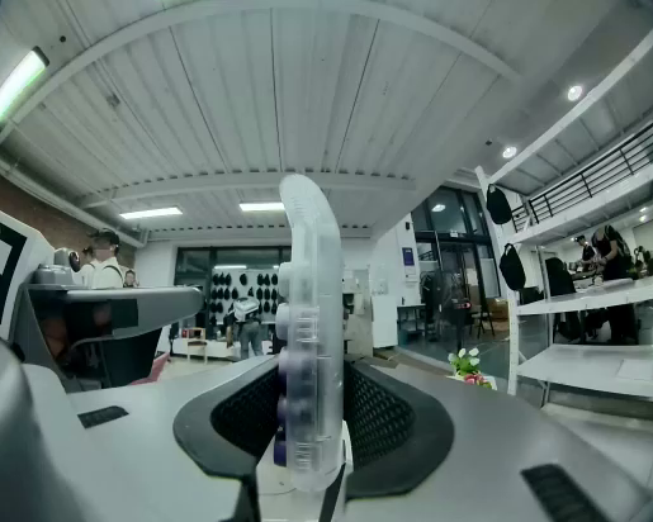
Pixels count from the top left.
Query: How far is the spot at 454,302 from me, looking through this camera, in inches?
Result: Looks like 59.0 inches.
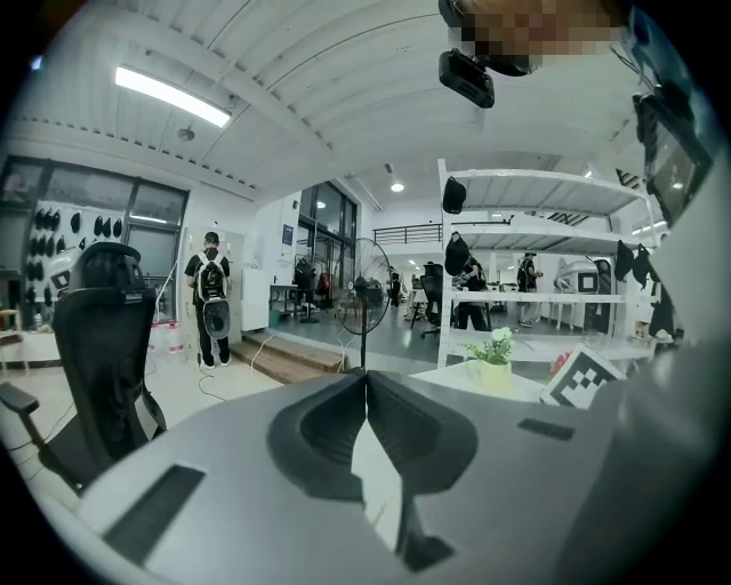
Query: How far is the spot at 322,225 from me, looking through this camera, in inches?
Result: Looks like 204.9 inches.
